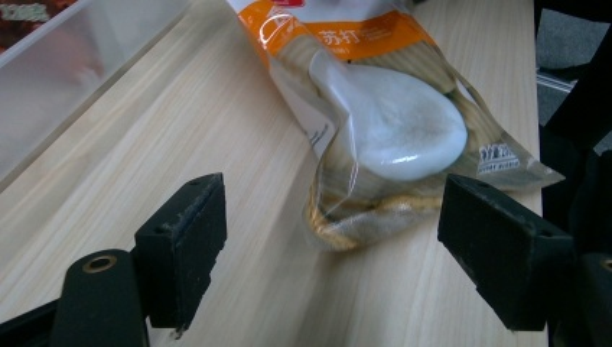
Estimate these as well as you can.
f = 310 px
### Who is nearer to the camera, point (111, 148) or point (514, 74)?
Point (111, 148)

### Estimate how far from the lens point (391, 175) is. Answer in inches. Say it as you would aloud.
Five inches

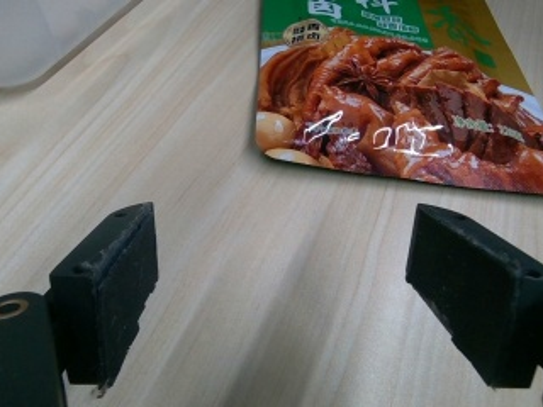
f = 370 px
### Who is nearer to the camera, point (448, 117) or point (392, 324)?
Point (392, 324)

### Estimate how far from the lens point (523, 282) is. Answer in inches. Say it as you would aloud.
Three inches

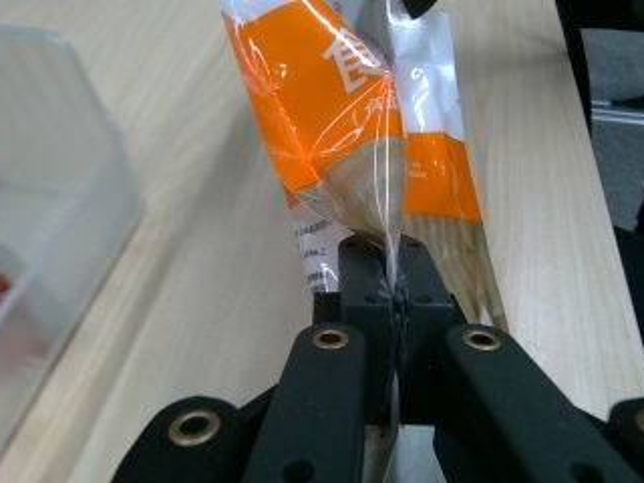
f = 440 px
### Who is nearer to the camera, point (308, 226) or point (37, 421)?
Point (308, 226)

### Estimate how far from the lens point (168, 33) is. Answer in inches. Say it as you would aloud.
Fifteen inches

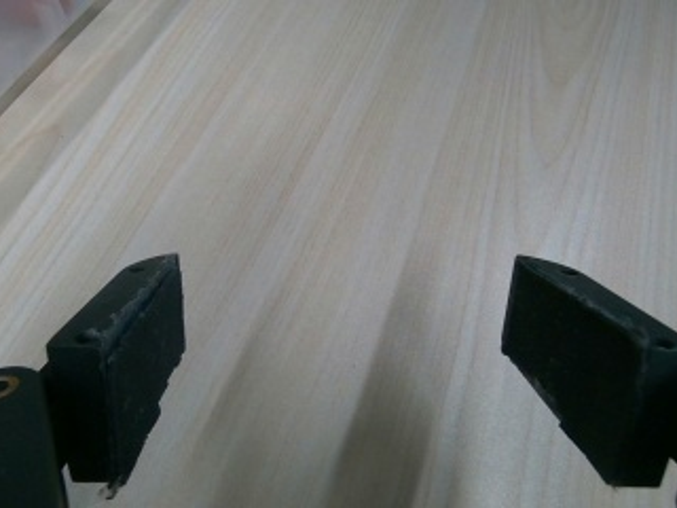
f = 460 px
### Estimate how far from the lens point (576, 153) is. Answer in inches. Say it as you would aloud.
Seven inches

